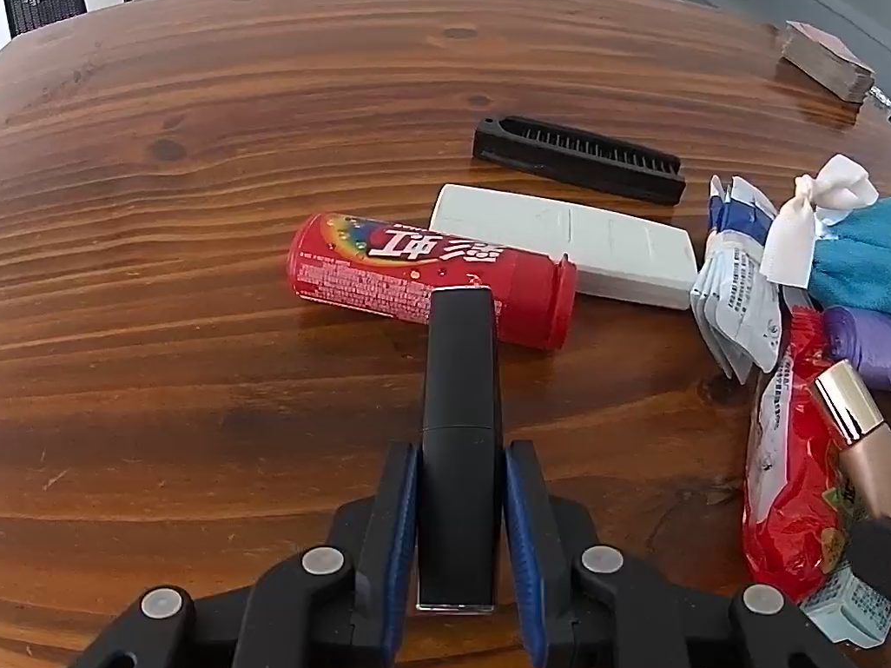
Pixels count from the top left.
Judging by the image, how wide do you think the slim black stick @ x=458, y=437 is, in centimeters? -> 1.8 centimeters
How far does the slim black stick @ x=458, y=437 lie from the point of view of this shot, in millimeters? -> 117 millimeters
